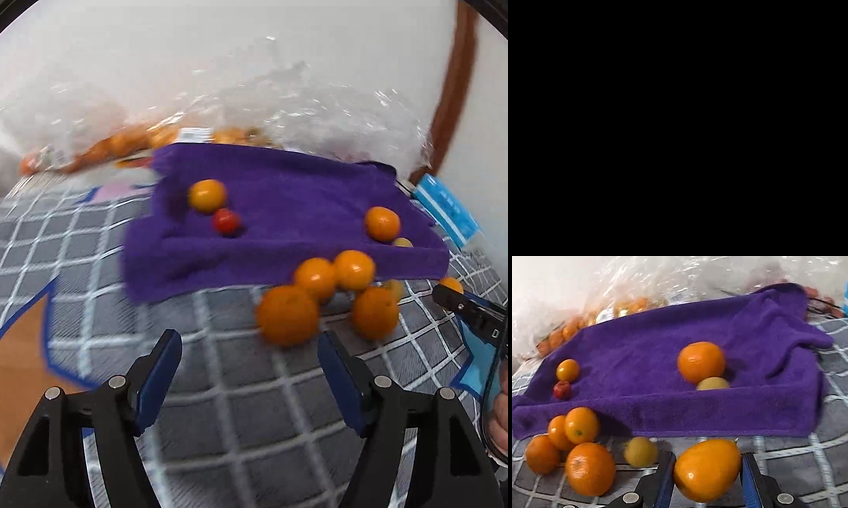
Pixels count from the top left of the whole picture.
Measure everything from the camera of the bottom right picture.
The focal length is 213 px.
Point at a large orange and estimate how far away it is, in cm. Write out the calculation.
Location: (701, 361)
Endpoints: (678, 369), (724, 354)
Size in the image = √((724 - 678)² + (369 - 354)²) = 48 px
Real size ≈ 4.3 cm
Distance = focal length × real size / size in the image = 213 × 4.3 / 48 = 19.1 cm
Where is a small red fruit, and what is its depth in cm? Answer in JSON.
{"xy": [561, 389], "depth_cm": 21.7}
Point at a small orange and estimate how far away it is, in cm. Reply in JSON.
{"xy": [567, 370], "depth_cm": 23.9}
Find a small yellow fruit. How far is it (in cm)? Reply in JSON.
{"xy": [641, 451], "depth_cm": 14.4}
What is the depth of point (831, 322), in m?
0.245
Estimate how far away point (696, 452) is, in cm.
10.8
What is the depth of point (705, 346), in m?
0.184
